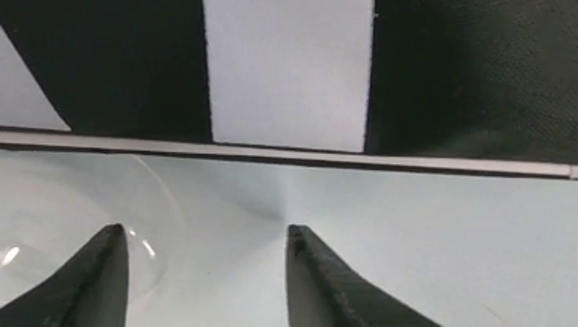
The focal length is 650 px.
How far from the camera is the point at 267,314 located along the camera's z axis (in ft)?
0.590

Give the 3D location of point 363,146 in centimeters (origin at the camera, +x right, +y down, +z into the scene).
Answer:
(1.3, -0.3, 12.1)

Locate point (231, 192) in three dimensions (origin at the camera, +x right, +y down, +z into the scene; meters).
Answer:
(-0.014, 0.007, 0.153)

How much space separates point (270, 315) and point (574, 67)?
0.106m

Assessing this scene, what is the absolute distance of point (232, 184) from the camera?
152 mm

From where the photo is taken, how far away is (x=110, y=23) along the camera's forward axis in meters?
0.111

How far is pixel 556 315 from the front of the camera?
0.167 meters

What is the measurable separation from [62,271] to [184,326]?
0.086m

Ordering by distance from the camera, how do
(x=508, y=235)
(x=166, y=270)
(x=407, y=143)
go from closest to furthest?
1. (x=407, y=143)
2. (x=508, y=235)
3. (x=166, y=270)

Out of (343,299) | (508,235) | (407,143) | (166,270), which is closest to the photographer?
(343,299)

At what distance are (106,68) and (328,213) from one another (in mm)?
64

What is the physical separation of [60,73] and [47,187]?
1.97 inches

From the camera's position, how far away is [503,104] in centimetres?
11.1

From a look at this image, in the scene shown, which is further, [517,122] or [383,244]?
[383,244]

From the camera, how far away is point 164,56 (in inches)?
4.48

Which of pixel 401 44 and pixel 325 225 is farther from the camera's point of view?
pixel 325 225

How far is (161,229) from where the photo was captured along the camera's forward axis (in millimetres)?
164

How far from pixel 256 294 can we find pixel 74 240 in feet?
0.169

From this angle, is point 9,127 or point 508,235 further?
point 508,235

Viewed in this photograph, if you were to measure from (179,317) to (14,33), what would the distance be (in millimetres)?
100

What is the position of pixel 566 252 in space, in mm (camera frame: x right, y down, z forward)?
(62, 20, 154)

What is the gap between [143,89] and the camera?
4.70 inches

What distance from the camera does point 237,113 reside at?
4.71 inches
